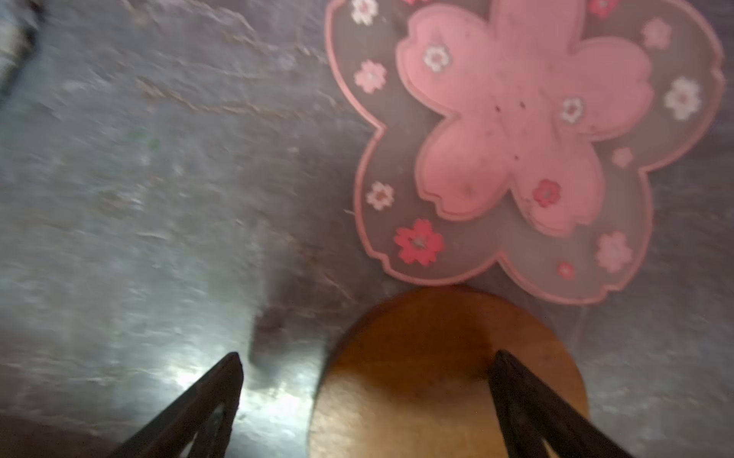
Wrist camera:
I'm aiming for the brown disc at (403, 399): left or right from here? To reach the brown disc at (403, 399), the hand has to go right.
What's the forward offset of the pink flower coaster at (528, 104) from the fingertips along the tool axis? Only counting the approach direction, the pink flower coaster at (528, 104) is forward of the fingertip plane by 48 millimeters.
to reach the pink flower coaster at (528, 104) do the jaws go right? yes
